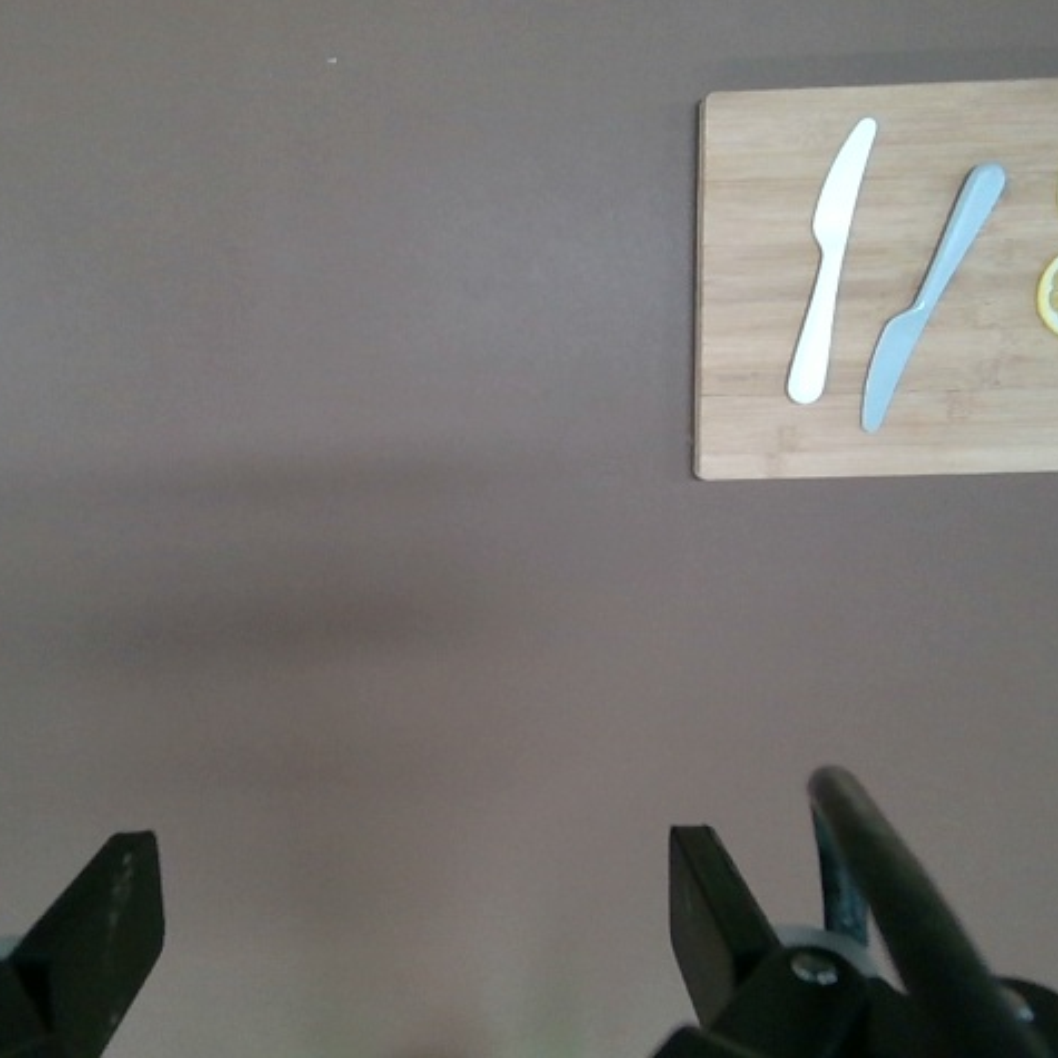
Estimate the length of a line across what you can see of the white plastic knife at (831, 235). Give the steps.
Physical size ≈ 16.8 cm
Edge pixels: (798, 402), (854, 127)
Size in the image = √((854 − 798)² + (402 − 127)²) = 281 px
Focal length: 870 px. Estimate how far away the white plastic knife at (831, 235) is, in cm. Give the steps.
Distance = focal length × physical size ÷ size in the image = 870 × 16.8 ÷ 281 = 52.0 cm
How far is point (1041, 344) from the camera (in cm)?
54.3
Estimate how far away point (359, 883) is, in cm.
63.9
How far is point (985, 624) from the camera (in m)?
0.591
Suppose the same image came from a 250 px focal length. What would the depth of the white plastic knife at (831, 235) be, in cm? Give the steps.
Distance = focal length × physical size ÷ size in the image = 250 × 16.8 ÷ 281 = 14.9 cm
